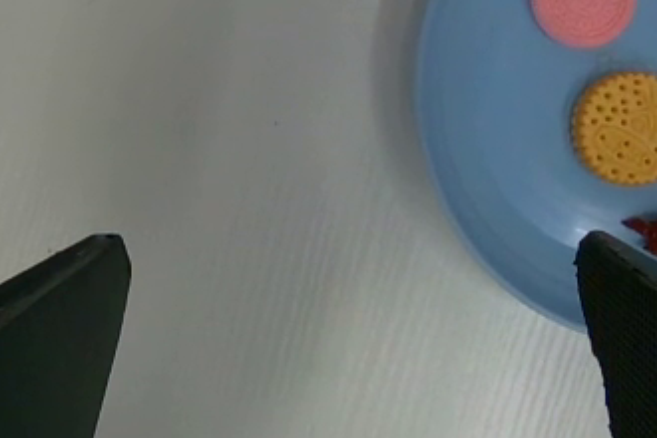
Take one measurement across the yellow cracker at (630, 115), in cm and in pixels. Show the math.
True size: about 4.6 cm
Endpoints: (630, 72), (630, 184)
Size in the image = 184 - 72 = 112 px
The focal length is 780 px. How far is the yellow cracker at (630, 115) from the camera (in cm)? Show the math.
Depth = focal length * true size / size in the image = 780 * 4.6 / 112 = 32.0 cm
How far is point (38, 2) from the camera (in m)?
0.31
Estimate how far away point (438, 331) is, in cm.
32.6
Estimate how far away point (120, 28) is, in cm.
31.3
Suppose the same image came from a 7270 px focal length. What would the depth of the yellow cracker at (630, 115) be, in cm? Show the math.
Depth = focal length * true size / size in the image = 7270 * 4.6 / 112 = 298.6 cm
